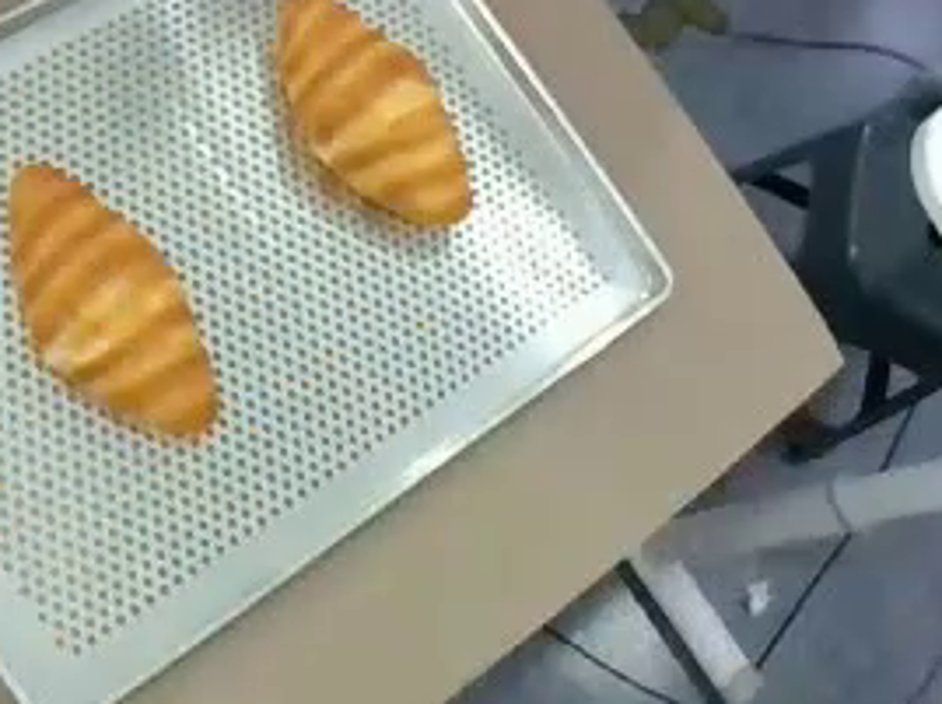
direct distance the bread at (x=103, y=299)–the perforated baking tray at (x=89, y=544): 11.3 centimetres
depth of the perforated baking tray at (x=89, y=544): 57.2 centimetres
the bread at (x=103, y=299) span: 12.9 centimetres
the bread at (x=103, y=299) span across: 7.1 centimetres
